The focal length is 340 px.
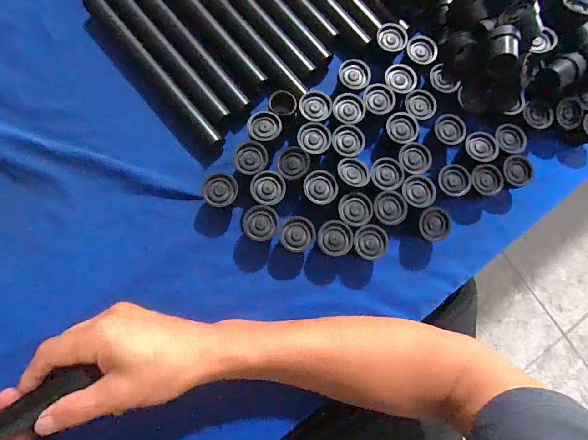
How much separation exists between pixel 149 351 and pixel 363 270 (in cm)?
21.7

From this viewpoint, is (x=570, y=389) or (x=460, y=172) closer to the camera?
(x=460, y=172)

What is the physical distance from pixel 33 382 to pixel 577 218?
1420 millimetres

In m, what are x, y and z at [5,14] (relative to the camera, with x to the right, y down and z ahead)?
(-0.318, -0.226, 0.373)

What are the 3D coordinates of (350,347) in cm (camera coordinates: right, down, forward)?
(4.7, 10.8, 28.5)

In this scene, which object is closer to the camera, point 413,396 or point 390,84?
point 413,396

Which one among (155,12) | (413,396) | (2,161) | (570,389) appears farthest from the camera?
(570,389)

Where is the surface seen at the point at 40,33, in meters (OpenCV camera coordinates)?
(-0.280, -0.206, 0.374)

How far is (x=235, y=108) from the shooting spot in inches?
14.31

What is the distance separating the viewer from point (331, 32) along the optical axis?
38.7cm

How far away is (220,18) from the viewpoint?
0.380 meters

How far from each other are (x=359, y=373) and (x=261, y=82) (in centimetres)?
30.7

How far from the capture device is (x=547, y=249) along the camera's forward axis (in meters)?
1.101

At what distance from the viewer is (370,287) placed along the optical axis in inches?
14.15

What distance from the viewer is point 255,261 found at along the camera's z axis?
0.352 meters

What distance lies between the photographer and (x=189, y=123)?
0.363 meters

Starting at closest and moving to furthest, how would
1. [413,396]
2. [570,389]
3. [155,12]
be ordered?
[413,396] → [155,12] → [570,389]

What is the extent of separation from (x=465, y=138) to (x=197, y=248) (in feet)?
1.015

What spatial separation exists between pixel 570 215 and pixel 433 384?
1166 mm

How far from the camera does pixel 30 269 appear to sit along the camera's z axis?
33.3cm

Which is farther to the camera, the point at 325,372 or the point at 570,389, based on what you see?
the point at 570,389

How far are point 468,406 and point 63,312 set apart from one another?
37.2cm

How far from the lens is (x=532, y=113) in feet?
1.226
